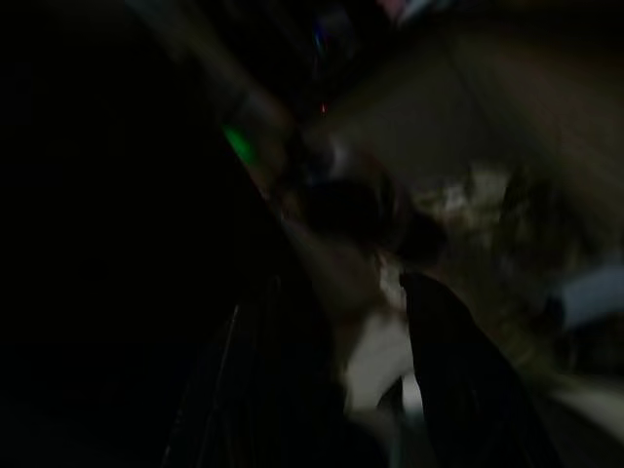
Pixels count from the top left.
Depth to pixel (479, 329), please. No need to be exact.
3 in.
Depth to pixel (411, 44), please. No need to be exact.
37 in.
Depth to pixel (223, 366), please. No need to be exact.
3 in.
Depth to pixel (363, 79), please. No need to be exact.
40 in.
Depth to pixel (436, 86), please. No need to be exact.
38 in.
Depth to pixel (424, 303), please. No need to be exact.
4 in.
